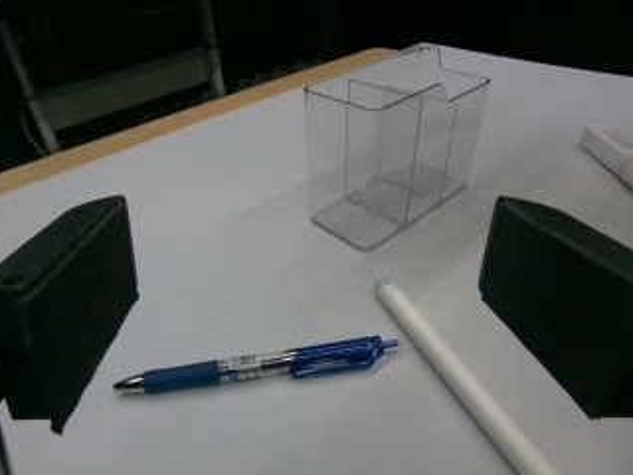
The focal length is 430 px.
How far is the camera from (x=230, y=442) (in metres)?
0.20

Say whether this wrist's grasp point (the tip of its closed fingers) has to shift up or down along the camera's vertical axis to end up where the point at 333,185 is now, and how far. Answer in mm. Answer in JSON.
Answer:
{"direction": "up", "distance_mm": 37}

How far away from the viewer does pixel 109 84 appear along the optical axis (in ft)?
5.54

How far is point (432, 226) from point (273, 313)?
0.14m

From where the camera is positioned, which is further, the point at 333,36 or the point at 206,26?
the point at 206,26

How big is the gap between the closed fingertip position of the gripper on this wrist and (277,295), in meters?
0.17

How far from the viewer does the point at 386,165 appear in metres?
0.27

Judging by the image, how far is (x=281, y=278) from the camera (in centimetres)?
28.4

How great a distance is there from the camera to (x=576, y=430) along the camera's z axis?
0.658 feet

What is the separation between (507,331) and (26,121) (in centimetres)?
190.0

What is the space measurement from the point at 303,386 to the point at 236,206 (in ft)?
0.59

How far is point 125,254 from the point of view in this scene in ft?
0.30

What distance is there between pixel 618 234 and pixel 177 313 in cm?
30.0

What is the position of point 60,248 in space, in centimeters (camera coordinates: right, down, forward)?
(-4.6, 0.2, 7.2)

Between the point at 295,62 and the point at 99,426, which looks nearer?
the point at 99,426

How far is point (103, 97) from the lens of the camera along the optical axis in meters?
1.70

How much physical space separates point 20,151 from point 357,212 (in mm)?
1872

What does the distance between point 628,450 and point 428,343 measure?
89 millimetres

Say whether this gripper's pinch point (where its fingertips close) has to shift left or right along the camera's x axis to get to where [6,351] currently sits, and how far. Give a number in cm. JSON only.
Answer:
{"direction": "left", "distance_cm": 4.8}

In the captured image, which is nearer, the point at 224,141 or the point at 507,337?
the point at 507,337

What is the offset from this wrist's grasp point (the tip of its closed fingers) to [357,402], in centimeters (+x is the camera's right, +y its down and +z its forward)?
(1.9, 7.9, 10.0)

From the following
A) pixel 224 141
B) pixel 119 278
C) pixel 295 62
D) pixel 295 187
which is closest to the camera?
pixel 119 278

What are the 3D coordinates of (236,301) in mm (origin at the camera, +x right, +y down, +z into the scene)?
(-51, 40, 267)

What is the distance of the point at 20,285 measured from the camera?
6.1 centimetres

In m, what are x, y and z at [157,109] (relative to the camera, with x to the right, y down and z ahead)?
(-0.772, -0.619, 2.016)

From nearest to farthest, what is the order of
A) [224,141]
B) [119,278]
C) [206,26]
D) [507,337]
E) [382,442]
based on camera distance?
[119,278], [382,442], [507,337], [224,141], [206,26]

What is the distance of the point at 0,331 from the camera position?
6.1 cm
